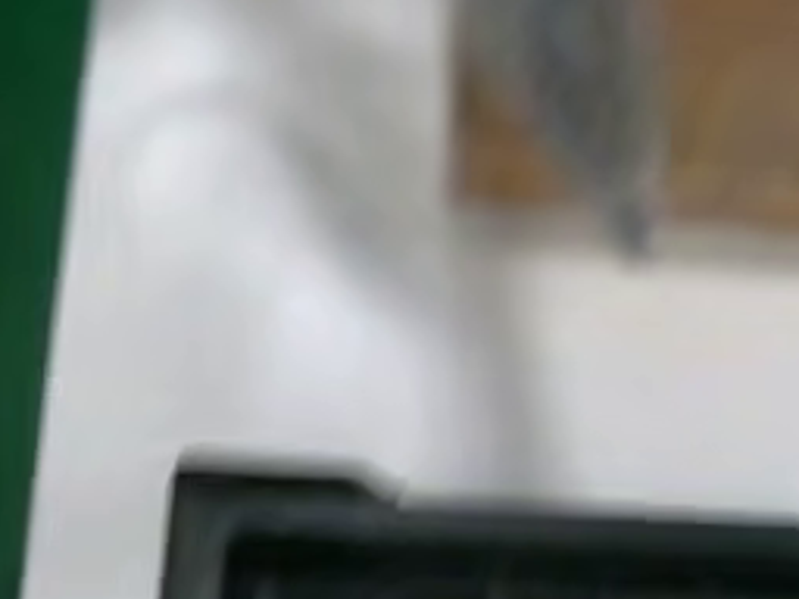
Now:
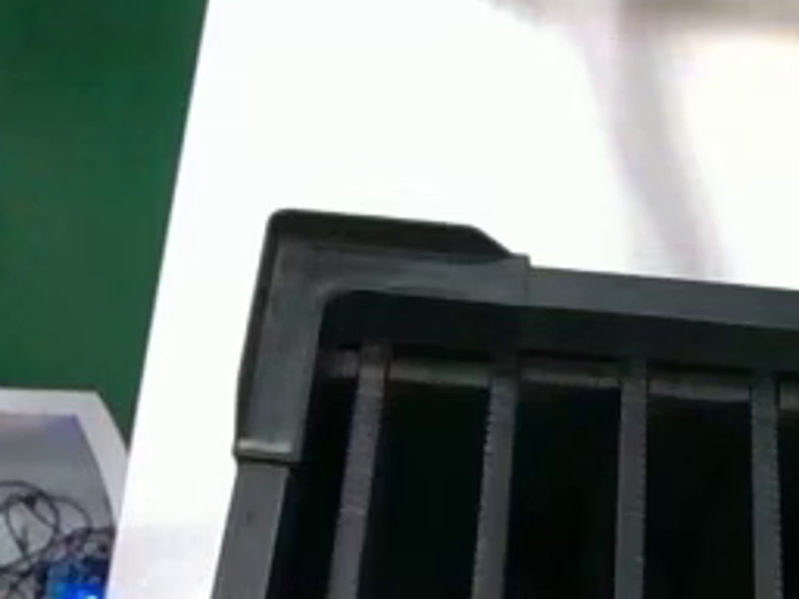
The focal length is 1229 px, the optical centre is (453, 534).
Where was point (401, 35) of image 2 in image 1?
[253, 256]
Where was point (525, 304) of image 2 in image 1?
[402, 535]
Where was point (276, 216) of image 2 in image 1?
[181, 468]
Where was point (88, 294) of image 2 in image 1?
out of view
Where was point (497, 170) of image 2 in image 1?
[348, 379]
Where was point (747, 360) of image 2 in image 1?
[591, 572]
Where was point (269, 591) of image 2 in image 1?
out of view
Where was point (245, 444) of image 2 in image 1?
out of view
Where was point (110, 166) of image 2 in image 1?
out of view
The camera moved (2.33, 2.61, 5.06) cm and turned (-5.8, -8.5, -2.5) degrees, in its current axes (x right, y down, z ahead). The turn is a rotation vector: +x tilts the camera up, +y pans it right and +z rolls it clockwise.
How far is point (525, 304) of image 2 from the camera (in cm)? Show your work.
Same point in image 1: (402, 535)
Lens distortion: small
Without the rotation = (402, 535) rotated by (5.8, 8.5, 2.5) degrees = (588, 411)
Disparity in y = 411 − 304 = 107 px
Pixels from centre = 411 − 534 = -123 px
Depth = (focal length × move down − pixels from centre × move ahead) / disparity = (1229 × 2.61 − (-123) × 5.06) / 107 = (3207.69 − (-622.38)) / 107 = 3830.07 / 107 = 35.8 cm
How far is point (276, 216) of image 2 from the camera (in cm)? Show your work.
Same point in image 1: (181, 468)
Lens distortion: small
Without the rotation = (181, 468) rotated by (5.8, 8.5, 2.5) degrees = (371, 337)
Disparity in y = 337 − 216 = 121 px
Pixels from centre = 337 − 534 = -197 px
Depth = (focal length × move down − pixels from centre × move ahead) / disparity = (1229 × 2.61 − (-197) × 5.06) / 121 = (3207.69 − (-996.82)) / 121 = 4204.51 / 121 = 34.7 cm
